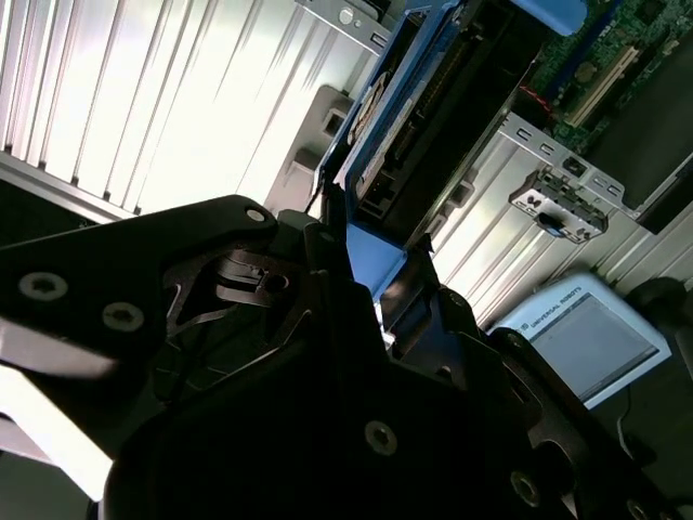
is the spot at 180,198 nearer to camera compared to the spot at 635,451 Yes
How far does the spot at 80,61 lie from the point of view of this shot (m)? Use a full sentence. From where the picture was taken, the spot at 80,61 is about 0.457 m away.
Could you check which is nearer to the camera, the spot at 540,118 or the spot at 101,76? Use a full sentence. Between the spot at 101,76 and the spot at 540,118, the nearer to the camera turns out to be the spot at 540,118.
I need to know if the spot at 161,267 is closer than 0.1 m to the camera. Yes
How far into the scene is the spot at 619,106, counting from the camera (m)? Use a full sentence. In camera coordinates, the spot at 619,106 has a depth of 0.450 m.
From the spot at 161,267, how far is the spot at 101,76 (m)? Use a full sentence. From the spot at 161,267 to the spot at 101,76 it is 0.491 m.
